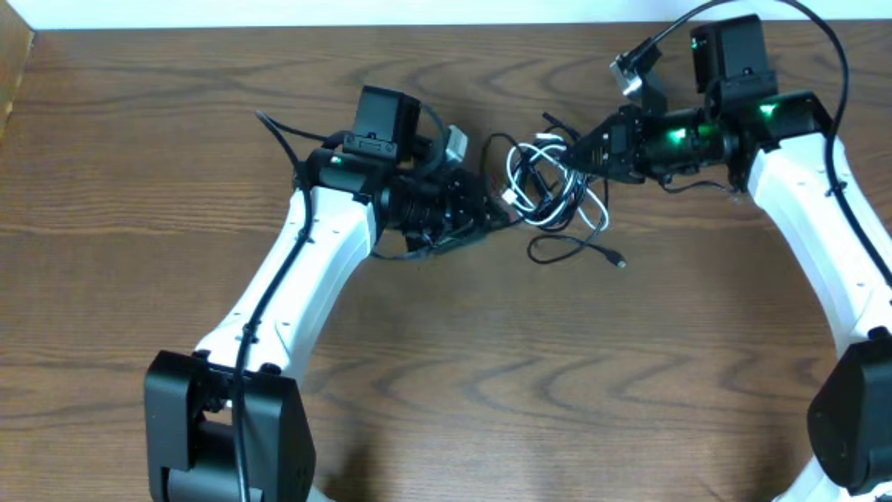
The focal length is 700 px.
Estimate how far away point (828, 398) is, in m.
0.484
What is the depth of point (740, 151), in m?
0.572
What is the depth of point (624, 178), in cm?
70.3
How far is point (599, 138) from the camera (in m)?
0.733
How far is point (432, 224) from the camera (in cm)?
70.5
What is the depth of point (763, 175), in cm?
54.8
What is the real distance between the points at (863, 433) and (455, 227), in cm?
40.9
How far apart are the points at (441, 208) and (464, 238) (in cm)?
4.5
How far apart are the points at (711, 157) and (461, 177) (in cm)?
24.6
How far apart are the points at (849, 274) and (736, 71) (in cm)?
22.2
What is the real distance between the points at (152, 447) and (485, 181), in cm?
40.8
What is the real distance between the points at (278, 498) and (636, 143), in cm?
44.5
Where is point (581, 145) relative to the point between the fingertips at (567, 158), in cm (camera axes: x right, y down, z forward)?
1.3, -1.2, -1.7
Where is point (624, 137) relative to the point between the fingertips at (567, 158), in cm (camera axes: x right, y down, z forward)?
5.0, -1.1, -6.3
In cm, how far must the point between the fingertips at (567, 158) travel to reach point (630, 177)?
9.3
